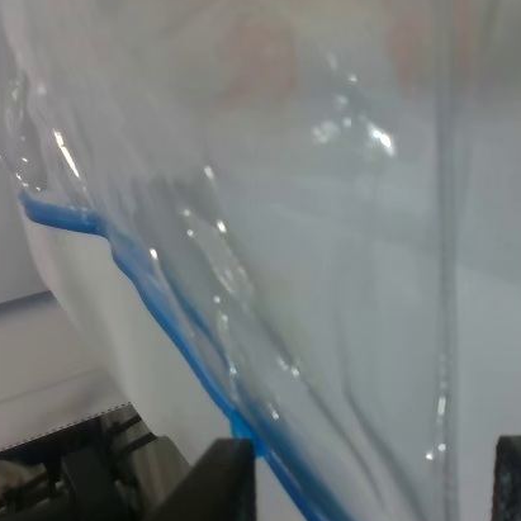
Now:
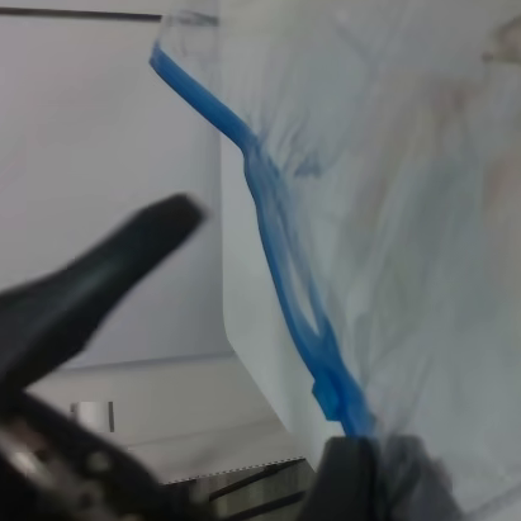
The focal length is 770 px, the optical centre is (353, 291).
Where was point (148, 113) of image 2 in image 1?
out of view
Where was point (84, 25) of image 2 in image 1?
out of view
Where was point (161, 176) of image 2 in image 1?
out of view
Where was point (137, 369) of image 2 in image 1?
out of view
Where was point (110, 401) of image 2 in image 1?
out of view
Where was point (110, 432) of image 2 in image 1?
out of view
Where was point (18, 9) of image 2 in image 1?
out of view
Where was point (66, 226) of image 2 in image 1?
out of view
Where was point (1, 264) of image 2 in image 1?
out of view
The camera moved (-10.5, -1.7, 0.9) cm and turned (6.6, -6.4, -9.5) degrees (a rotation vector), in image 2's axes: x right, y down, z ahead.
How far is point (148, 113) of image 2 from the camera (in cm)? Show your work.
Match in image 1: out of view, so can't triangulate
Depth by eye ≈ 80.9 cm
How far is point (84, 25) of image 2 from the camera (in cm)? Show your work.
Match in image 1: out of view, so can't triangulate
Depth by eye ≈ 76.2 cm
